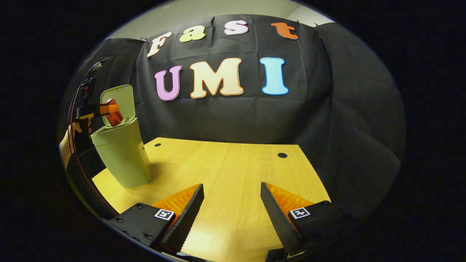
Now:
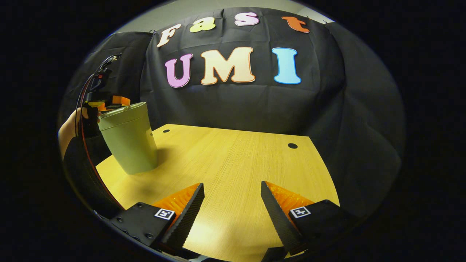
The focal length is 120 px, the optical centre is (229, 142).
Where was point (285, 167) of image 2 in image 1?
[276, 176]
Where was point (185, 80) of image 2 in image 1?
[174, 93]
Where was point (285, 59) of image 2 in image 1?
[273, 69]
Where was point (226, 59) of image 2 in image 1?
[215, 71]
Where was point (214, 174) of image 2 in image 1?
[208, 186]
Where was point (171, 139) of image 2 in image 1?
[163, 153]
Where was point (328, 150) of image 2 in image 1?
[318, 155]
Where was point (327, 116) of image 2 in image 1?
[315, 123]
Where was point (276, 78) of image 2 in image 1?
[264, 89]
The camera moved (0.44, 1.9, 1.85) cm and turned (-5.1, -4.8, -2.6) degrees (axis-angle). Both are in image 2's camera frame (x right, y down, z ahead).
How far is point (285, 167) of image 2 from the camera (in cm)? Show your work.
Same point in image 1: (276, 176)
Lens distortion: too large to triangulate
Depth: about 42.7 cm
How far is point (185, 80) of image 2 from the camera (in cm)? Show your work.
Same point in image 1: (174, 93)
Lens distortion: too large to triangulate
Depth: about 70.5 cm
